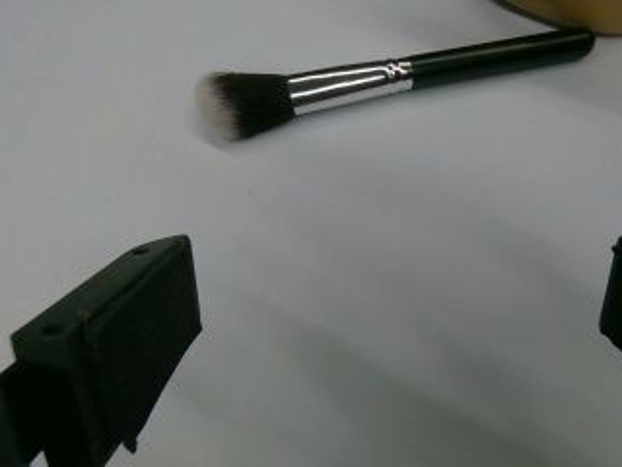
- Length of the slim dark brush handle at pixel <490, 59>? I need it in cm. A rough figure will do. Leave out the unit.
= 7
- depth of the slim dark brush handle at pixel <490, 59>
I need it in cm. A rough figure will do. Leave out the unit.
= 16
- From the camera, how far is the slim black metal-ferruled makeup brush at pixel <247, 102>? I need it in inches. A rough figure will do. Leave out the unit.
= 6
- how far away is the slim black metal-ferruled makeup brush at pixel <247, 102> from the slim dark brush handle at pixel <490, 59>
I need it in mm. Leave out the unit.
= 92
